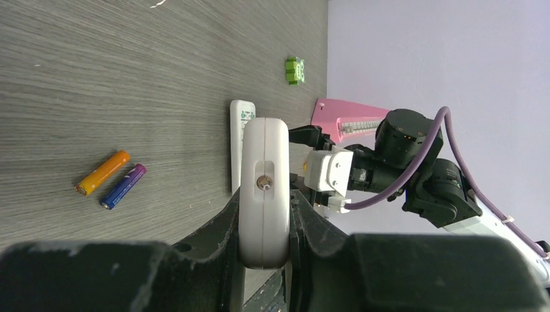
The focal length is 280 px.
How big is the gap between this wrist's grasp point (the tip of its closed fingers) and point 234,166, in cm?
21.9

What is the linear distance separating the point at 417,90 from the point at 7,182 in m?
0.89

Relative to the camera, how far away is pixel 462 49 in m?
0.76

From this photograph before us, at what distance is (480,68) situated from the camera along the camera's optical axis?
2.451 ft

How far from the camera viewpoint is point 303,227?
0.09m

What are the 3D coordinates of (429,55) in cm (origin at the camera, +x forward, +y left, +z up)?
(79.4, -44.0, 28.9)

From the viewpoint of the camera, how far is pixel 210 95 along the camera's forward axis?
13.19 inches

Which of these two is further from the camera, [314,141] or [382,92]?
[382,92]

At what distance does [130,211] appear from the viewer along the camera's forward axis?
0.778 feet

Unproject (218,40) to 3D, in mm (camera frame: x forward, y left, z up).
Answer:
(347, 71, 144)

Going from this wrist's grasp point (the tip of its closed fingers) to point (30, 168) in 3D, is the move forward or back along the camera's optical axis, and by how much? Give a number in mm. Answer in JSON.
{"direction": "forward", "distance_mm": 21}

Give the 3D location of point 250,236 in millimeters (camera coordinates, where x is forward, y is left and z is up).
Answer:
(94, 8, -27)

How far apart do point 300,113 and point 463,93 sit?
1.582 feet

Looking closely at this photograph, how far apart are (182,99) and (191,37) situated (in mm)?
70

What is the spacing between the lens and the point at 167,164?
276 millimetres

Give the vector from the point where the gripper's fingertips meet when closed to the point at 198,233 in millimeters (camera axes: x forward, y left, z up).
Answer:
(-64, 20, -5)

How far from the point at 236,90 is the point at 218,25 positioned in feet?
0.27

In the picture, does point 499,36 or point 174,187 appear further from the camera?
point 499,36

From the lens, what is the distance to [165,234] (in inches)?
10.81

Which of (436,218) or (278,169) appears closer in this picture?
(278,169)

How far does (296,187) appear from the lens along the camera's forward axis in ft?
1.30

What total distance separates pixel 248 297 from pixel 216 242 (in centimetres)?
40.6

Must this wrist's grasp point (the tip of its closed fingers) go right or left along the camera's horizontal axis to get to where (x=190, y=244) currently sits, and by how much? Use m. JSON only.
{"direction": "left", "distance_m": 0.019}

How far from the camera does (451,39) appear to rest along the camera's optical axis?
30.30 inches

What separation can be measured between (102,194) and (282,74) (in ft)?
1.33

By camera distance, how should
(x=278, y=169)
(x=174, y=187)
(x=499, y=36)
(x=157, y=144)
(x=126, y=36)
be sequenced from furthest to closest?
(x=499, y=36), (x=174, y=187), (x=157, y=144), (x=126, y=36), (x=278, y=169)

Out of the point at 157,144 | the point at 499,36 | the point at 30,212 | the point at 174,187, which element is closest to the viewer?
the point at 30,212
